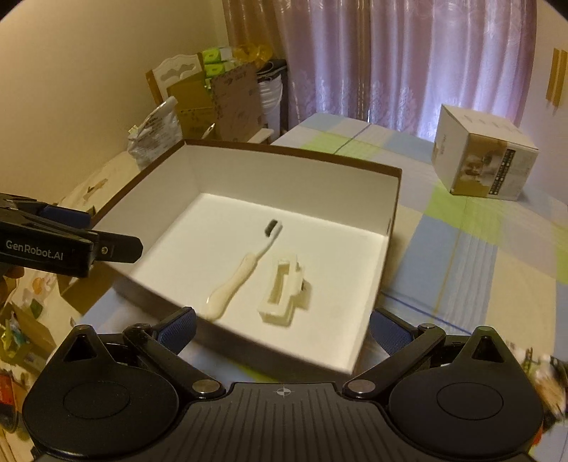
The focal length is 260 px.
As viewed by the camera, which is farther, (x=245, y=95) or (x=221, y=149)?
(x=245, y=95)

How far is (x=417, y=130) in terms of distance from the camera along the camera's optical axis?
129.4 cm

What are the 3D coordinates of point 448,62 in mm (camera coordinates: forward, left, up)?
(894, -835, 926)

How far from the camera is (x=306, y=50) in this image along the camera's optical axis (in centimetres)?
125.2

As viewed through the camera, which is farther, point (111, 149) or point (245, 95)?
point (111, 149)

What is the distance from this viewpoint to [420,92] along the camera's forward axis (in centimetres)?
111.6

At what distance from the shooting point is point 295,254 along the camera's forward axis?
0.333 meters

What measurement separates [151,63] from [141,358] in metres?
1.811

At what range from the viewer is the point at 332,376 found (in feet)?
0.519

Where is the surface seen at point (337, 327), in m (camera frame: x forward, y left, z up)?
(0.292, -0.064, -0.092)

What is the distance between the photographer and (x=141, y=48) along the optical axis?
110.6 centimetres

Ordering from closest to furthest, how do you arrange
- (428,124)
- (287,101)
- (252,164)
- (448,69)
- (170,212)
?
(252,164)
(170,212)
(448,69)
(428,124)
(287,101)

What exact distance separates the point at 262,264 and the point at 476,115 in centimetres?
49.7

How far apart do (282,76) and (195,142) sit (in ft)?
4.283

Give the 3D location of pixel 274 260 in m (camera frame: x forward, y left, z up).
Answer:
(0.332, 0.008, -0.017)

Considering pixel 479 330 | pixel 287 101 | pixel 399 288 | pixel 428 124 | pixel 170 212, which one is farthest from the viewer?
pixel 287 101

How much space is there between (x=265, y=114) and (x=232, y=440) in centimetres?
161.7

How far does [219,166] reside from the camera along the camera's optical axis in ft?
1.349

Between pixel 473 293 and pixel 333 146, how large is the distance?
1.345 feet

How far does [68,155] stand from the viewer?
108.2 cm

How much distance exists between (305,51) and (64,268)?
166.0 centimetres

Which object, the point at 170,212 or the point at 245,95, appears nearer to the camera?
the point at 170,212

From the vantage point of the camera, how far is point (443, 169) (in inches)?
17.09
